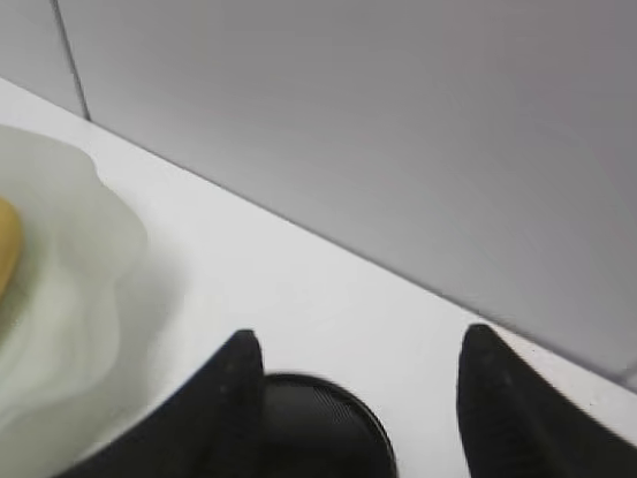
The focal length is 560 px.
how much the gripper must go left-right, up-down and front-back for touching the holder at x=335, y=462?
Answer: Shift 1.3cm left, 12.7cm down and 10.5cm forward.
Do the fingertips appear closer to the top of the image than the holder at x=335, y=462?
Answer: Yes.
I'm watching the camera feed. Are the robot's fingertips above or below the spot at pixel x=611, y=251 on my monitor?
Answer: In the photo, the robot's fingertips are below the spot at pixel x=611, y=251.
